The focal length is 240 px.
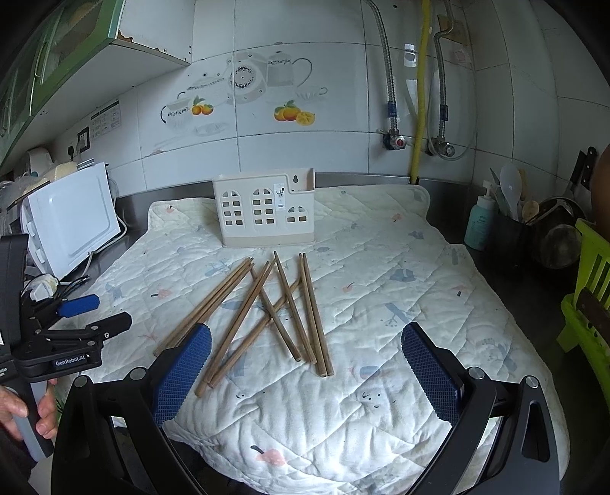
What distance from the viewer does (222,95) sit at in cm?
46.3

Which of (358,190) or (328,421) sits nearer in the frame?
(328,421)

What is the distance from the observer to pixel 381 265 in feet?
1.251

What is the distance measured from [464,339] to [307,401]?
199 millimetres

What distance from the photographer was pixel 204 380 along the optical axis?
198mm

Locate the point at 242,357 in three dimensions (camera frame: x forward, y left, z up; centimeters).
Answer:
(23.3, 6.7, -10.6)

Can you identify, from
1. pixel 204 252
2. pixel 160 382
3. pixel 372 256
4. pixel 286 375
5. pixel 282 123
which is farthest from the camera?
pixel 282 123

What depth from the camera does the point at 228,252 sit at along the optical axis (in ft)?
1.441

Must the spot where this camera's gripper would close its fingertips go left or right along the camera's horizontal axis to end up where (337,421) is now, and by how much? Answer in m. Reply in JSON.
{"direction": "right", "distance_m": 0.027}

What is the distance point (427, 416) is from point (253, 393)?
0.165 m

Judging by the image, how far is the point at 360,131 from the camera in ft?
1.650

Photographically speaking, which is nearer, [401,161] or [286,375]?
[286,375]

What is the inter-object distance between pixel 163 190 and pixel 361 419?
71.0 cm

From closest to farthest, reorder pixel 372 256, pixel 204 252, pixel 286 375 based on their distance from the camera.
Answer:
pixel 286 375 < pixel 372 256 < pixel 204 252

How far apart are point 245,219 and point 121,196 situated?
54.4 centimetres

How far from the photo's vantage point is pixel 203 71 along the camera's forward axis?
423 millimetres

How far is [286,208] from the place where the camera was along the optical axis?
0.425 metres

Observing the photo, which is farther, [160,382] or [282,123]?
[282,123]

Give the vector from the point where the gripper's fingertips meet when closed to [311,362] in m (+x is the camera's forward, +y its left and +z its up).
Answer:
(0.097, -0.006, -0.070)

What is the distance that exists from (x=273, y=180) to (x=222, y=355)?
11.64 inches

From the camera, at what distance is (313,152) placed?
53.8cm

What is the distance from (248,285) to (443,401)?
319 mm

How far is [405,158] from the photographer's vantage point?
1.722 ft

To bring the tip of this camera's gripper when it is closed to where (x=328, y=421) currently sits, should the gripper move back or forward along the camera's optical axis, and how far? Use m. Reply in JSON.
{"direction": "forward", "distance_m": 0.037}

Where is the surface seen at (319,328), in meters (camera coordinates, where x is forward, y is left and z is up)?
(0.260, -0.018, -0.080)

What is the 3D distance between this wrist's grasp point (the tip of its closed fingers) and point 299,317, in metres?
0.150

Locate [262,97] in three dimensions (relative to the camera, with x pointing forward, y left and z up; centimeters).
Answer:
(46.9, 10.2, 39.7)
